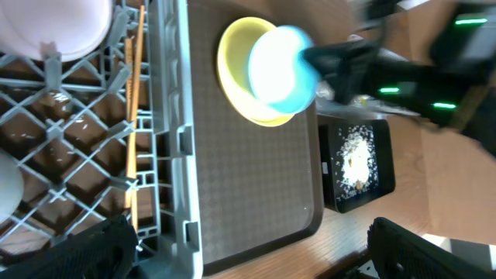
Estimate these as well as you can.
Prompt: how far left or right do the fingers have to go to be in line with the blue bowl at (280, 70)
Reply in plain English.
Response: Around 4.8 centimeters to the right.

Prompt: Is the gap between the fingertips and the serving tray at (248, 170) smaller than 20 centimeters?
Response: no

Prompt: how far forward must the claw go to be level with the blue bowl
Reply in plain English.
Response: About 32.8 centimeters, forward only.

